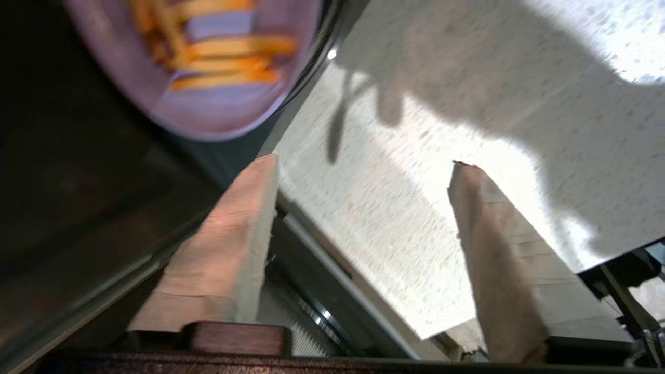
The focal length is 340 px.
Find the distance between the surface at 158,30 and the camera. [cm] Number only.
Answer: 22.5
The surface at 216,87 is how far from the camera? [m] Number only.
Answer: 0.225
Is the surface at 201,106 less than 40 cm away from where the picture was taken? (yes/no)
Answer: yes
